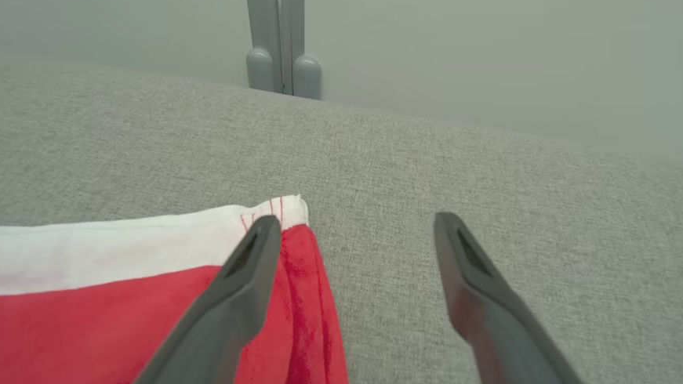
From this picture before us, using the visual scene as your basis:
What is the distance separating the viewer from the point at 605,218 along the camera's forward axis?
0.705 ft

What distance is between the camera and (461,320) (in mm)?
86

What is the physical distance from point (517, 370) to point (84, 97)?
0.921 feet

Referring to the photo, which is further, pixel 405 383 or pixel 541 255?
pixel 541 255

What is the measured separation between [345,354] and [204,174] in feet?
0.387

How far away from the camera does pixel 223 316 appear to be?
0.075m

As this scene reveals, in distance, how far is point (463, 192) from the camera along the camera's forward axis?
216 millimetres

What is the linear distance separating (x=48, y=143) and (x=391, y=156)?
19.5 centimetres

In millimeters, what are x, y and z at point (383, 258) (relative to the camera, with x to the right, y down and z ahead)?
(20, 31, 180)

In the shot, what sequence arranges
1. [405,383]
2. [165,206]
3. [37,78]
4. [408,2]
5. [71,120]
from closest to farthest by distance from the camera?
[405,383]
[165,206]
[71,120]
[37,78]
[408,2]

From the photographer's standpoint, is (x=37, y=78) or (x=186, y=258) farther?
(x=37, y=78)

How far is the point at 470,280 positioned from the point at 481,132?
20.9cm

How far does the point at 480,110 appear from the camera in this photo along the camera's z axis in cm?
54.8

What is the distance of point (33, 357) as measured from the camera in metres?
0.123

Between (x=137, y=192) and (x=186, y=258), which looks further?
(x=137, y=192)

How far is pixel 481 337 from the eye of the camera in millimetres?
77

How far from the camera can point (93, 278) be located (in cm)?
14.3

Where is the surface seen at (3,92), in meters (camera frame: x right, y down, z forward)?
(-0.216, -0.064, 0.243)

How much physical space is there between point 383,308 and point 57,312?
0.121 meters

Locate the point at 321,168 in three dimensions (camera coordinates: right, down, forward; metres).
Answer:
(-0.011, -0.013, 0.220)

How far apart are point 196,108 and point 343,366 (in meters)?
0.185

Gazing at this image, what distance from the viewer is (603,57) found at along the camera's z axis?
0.463 m

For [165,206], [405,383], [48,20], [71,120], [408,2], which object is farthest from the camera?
[48,20]
